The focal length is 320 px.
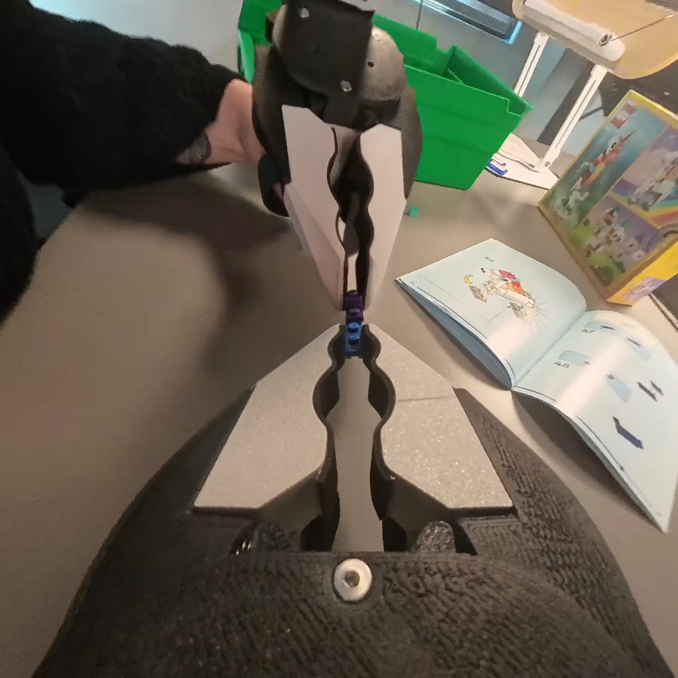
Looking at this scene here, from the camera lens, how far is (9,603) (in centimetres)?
11.2

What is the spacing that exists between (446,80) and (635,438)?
0.346 metres

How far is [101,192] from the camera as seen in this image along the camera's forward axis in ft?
0.830

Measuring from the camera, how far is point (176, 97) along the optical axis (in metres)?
0.240

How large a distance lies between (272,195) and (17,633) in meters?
0.207

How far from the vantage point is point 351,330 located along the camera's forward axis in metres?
0.146

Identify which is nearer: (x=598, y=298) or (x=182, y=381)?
(x=182, y=381)

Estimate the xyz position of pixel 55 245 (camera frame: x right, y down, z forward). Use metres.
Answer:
(-0.173, -0.056, 0.212)

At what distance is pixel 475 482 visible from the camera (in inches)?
2.59

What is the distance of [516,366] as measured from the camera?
0.235 meters

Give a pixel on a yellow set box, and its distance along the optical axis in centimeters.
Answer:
[646,199], 32.1 centimeters

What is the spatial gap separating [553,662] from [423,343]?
20.7 cm

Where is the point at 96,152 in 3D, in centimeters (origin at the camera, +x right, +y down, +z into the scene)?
(-16.5, -12.6, 23.8)

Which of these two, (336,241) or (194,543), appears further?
(336,241)

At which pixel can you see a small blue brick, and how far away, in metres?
[353, 337], 0.143 metres

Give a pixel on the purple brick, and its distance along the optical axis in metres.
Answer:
[353, 304], 0.161 metres

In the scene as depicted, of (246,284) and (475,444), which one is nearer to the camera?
(475,444)

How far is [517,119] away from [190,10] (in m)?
2.789

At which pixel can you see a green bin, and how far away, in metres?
(450,111), 0.339 metres

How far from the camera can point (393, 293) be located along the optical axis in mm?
265

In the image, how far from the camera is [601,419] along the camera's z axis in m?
0.211
